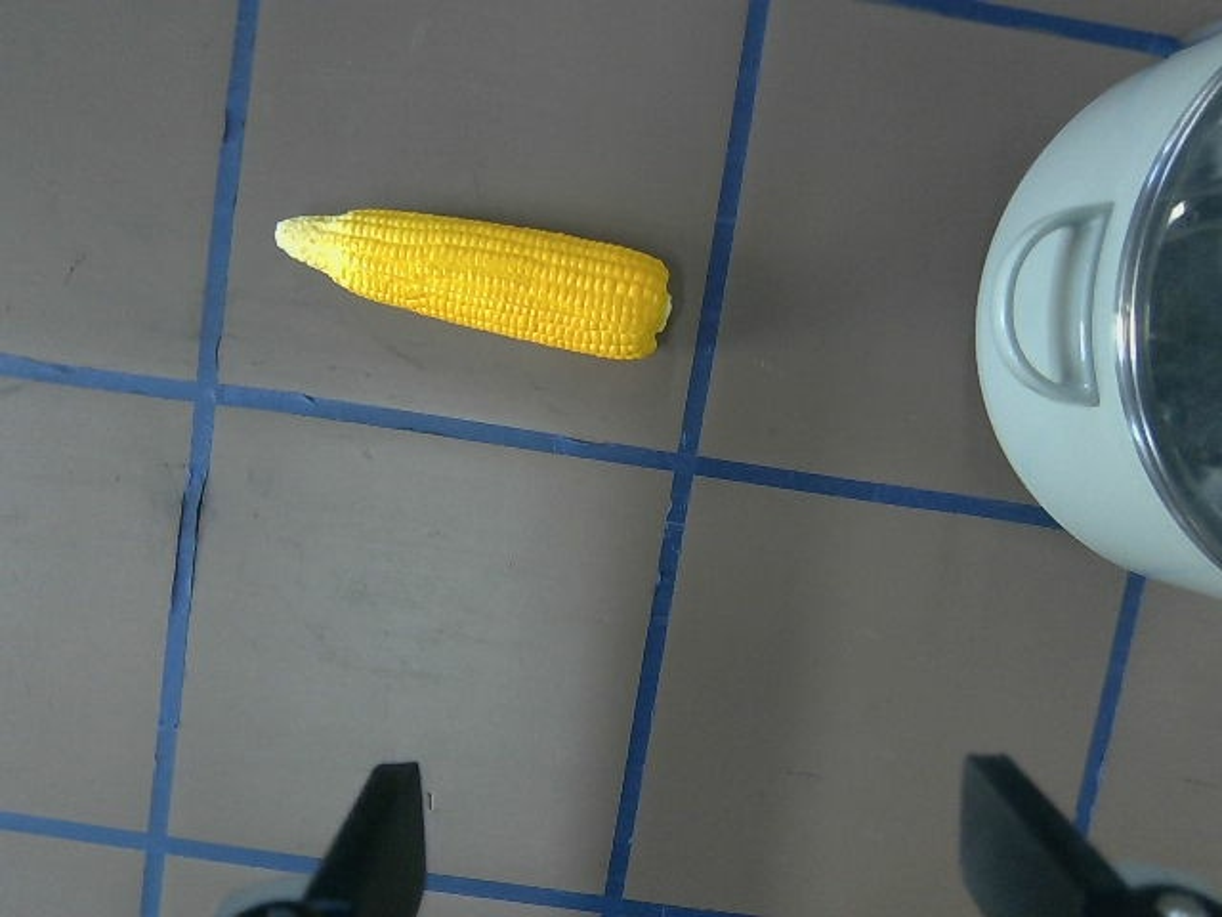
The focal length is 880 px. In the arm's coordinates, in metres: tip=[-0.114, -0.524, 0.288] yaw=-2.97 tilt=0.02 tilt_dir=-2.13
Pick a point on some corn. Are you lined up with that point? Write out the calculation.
Corn: at (487, 285)
Spot straight below the gripper: (632, 525)
Offset right in the picture ≈ -0.065 m
Offset up in the picture ≈ 0.115 m
Picture right, in the arm's axes = (cos(yaw), sin(yaw)) = (cos(-2.97), sin(-2.97)) = (-0.985, -0.171)
Picture up, in the arm's axes = (-sin(yaw), cos(yaw)) = (0.171, -0.985)
Move = offset right × picture right + offset up × picture up = -0.065 × (-0.985, -0.171) + 0.115 × (0.171, -0.985) = (0.084, -0.102) m
Target = tip + move = (-0.114, -0.524) + (0.084, -0.102) = (-0.030, -0.626) m
Distance to move = √(0.084² + (-0.102)²) = 0.132 m
Lined up (within 0.02 m)? 0.132 ≥ 0.02, so no
